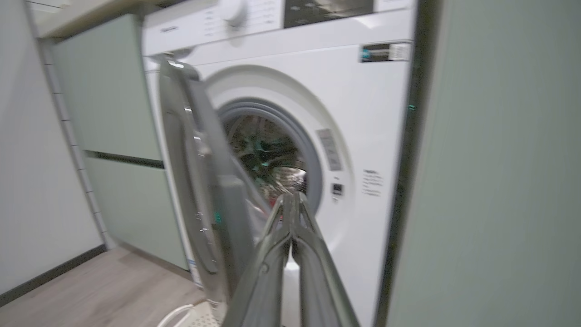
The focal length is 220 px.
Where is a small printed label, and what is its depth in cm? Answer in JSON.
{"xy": [386, 51], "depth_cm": 33.9}
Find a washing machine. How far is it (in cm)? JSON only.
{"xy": [277, 73], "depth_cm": 42.5}
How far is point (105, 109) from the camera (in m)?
0.70
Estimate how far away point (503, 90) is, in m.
0.29
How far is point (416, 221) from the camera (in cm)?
38.4
